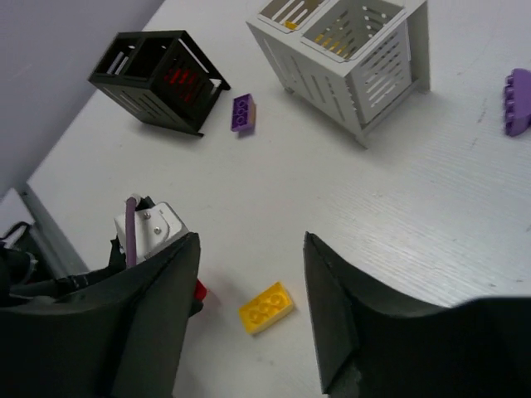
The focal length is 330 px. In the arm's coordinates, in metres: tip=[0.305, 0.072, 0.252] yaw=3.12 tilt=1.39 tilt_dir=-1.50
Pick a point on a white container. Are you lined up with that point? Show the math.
White container: at (380, 37)
Where the gripper would land if lowered vertically: (357, 316)
Offset right in the picture ≈ 0.077 m
Offset up in the picture ≈ 0.228 m
Picture right, in the arm's axes = (cos(yaw), sin(yaw)) = (cos(3.12), sin(3.12)) = (-1.000, 0.022)
Picture up, in the arm's axes = (-sin(yaw), cos(yaw)) = (-0.022, -1.000)
Move = offset right × picture right + offset up × picture up = 0.077 × (-1.000, 0.022) + 0.228 × (-0.022, -1.000) = (-0.082, -0.226) m
New position = tip + move = (0.305, 0.072) + (-0.082, -0.226) = (0.223, -0.154) m
Length of the move = √((-0.082)² + (-0.226)²) = 0.240 m
Lined up (within 0.02 m)? 0.240 ≥ 0.02, so no
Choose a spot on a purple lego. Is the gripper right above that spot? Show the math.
Purple lego: at (518, 80)
Where the gripper would land if lowered vertically: (357, 316)
Offset right in the picture ≈ 0.198 m
Offset up in the picture ≈ 0.214 m
Picture right, in the arm's axes = (cos(yaw), sin(yaw)) = (cos(3.12), sin(3.12)) = (-1.000, 0.022)
Picture up, in the arm's axes = (-sin(yaw), cos(yaw)) = (-0.022, -1.000)
Move = offset right × picture right + offset up × picture up = 0.198 × (-1.000, 0.022) + 0.214 × (-0.022, -1.000) = (-0.203, -0.210) m
New position = tip + move = (0.305, 0.072) + (-0.203, -0.210) = (0.102, -0.138) m
Length of the move = √((-0.203)² + (-0.210)²) = 0.292 m
Lined up (within 0.02 m)? 0.292 ≥ 0.02, so no
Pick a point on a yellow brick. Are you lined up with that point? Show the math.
Yellow brick: at (271, 304)
Where the gripper would land if lowered vertically: (357, 316)
Offset right in the picture ≈ -0.089 m
Offset up in the picture ≈ 0.015 m
Picture right, in the arm's axes = (cos(yaw), sin(yaw)) = (cos(3.12), sin(3.12)) = (-1.000, 0.022)
Picture up, in the arm's axes = (-sin(yaw), cos(yaw)) = (-0.022, -1.000)
Move = offset right × picture right + offset up × picture up = -0.089 × (-1.000, 0.022) + 0.015 × (-0.022, -1.000) = (0.089, -0.017) m
New position = tip + move = (0.305, 0.072) + (0.089, -0.017) = (0.394, 0.055) m
Length of the move = √(0.089² + (-0.017)²) = 0.091 m
Lined up (within 0.02 m)? 0.091 ≥ 0.02, so no
